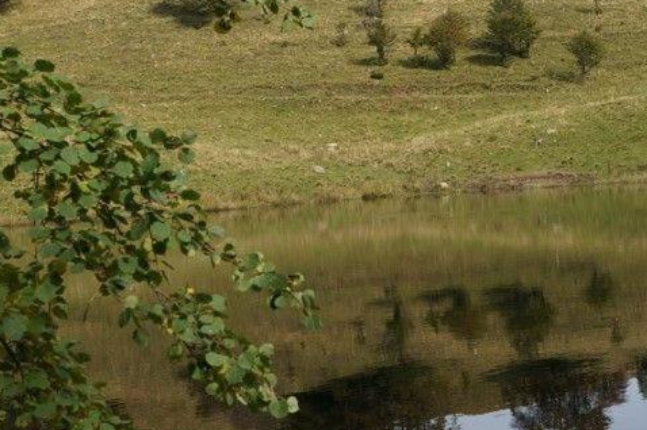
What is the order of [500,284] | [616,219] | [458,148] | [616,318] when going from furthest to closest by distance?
[458,148] → [616,219] → [500,284] → [616,318]

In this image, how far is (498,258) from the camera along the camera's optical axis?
37.6 metres

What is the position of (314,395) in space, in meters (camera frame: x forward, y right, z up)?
(20.83, -0.16, -3.28)

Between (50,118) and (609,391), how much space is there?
1644 centimetres

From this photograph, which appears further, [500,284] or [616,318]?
[500,284]

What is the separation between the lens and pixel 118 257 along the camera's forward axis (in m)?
5.62

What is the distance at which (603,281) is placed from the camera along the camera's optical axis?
3191 centimetres

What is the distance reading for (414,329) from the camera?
26.9 metres

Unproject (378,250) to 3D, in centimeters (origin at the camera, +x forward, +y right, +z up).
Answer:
(4088, 196, -128)

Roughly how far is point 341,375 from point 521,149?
4600cm

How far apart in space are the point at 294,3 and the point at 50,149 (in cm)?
164

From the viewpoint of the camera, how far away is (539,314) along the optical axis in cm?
2767

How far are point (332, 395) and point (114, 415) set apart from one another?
15.3 metres

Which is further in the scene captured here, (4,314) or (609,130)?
(609,130)

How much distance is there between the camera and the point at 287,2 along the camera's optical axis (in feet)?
19.5

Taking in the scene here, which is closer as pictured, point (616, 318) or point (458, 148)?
point (616, 318)

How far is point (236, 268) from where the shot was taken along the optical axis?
18.5 feet

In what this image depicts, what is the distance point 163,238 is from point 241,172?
5788 centimetres

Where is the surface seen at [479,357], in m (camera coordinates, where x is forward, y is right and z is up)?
(23.20, 3.18, -2.90)

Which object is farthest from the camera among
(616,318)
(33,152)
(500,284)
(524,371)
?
(500,284)

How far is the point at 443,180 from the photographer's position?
62751mm

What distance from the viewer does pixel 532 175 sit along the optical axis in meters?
63.1

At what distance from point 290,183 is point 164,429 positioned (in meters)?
42.3
